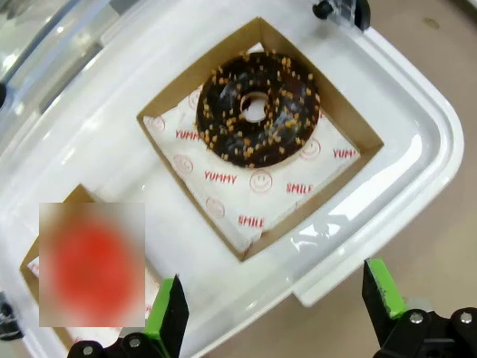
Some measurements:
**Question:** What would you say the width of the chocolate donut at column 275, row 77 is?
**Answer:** 0.089 meters

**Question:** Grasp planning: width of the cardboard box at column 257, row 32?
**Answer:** 0.139 meters

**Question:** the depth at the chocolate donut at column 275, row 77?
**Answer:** Around 0.225 meters.

